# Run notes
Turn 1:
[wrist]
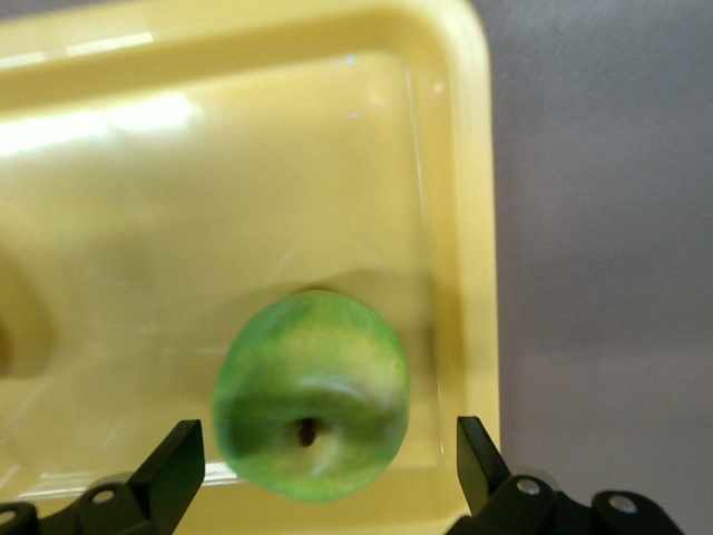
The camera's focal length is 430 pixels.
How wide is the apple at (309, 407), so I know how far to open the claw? 7.4 cm
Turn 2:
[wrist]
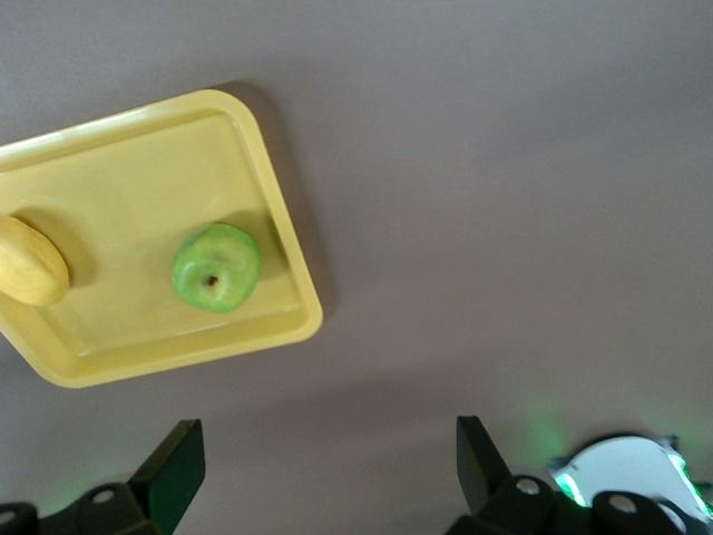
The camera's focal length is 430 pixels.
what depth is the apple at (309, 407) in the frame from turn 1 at 14.7 cm
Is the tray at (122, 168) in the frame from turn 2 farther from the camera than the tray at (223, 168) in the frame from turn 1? yes
